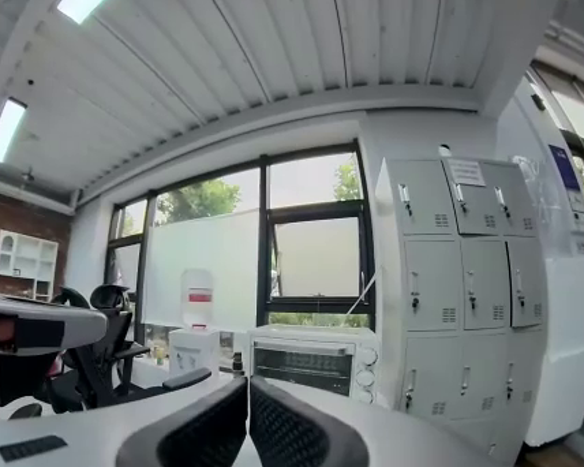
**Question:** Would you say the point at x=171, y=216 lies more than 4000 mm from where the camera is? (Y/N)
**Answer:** N

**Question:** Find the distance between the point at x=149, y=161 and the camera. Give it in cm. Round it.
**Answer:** 209

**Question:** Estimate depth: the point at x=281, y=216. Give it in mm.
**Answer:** 1920

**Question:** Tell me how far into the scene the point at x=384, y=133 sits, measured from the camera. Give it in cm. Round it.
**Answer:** 166

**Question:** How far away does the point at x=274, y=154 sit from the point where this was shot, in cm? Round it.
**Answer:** 217

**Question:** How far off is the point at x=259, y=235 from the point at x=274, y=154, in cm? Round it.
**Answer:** 90

